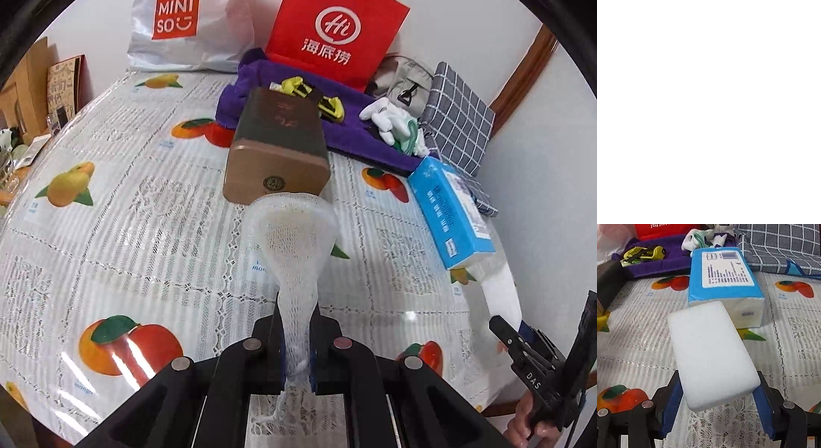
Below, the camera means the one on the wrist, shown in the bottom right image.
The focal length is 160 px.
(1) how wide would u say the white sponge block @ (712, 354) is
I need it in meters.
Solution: 0.049 meters
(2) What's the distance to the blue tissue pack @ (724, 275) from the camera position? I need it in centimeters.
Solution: 19.4 centimeters
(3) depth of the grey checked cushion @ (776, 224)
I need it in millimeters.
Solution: 338 millimeters
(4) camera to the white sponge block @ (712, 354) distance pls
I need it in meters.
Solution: 0.104 meters
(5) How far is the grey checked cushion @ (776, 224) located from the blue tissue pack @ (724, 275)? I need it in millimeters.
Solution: 312 millimeters
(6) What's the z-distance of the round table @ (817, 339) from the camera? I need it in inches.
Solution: 7.7 inches
